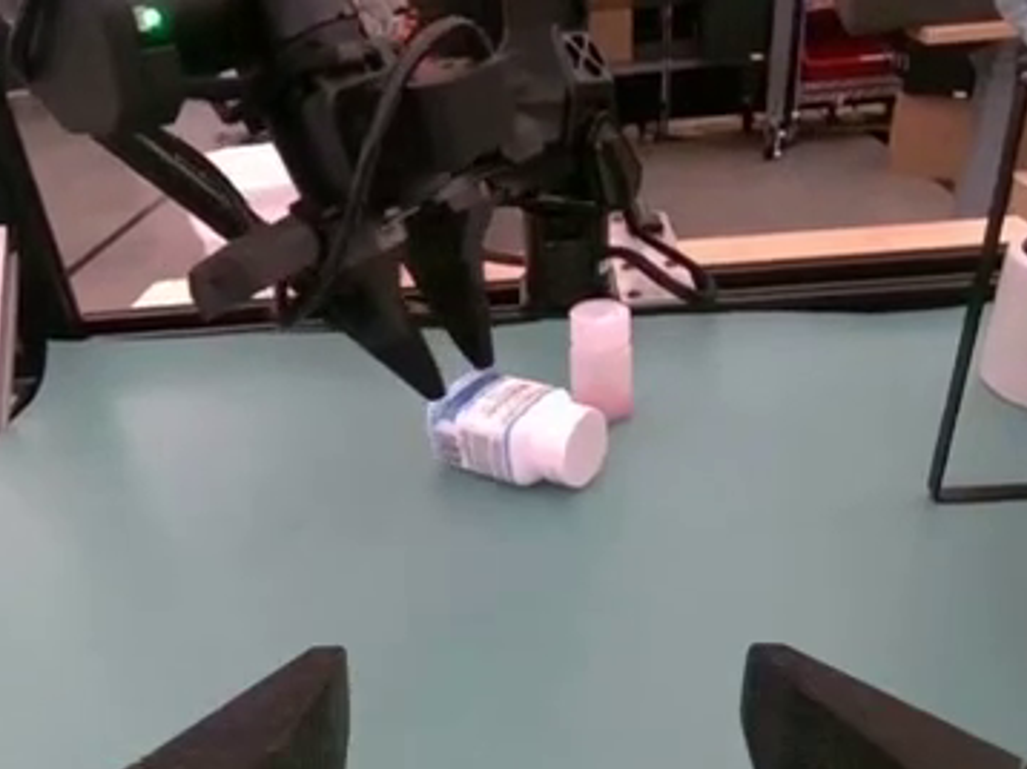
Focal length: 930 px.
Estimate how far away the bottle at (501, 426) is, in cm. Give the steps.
True size ≈ 9.3 cm
Endpoints: (428, 406), (602, 455)
Apparent size = √((602 - 428)² + (455 - 406)²) = 181 px
Depth = focal length · true size / apparent size = 930 · 9.3 / 181 = 47.8 cm
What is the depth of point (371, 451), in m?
0.505
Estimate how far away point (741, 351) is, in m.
0.564
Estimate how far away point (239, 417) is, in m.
0.556
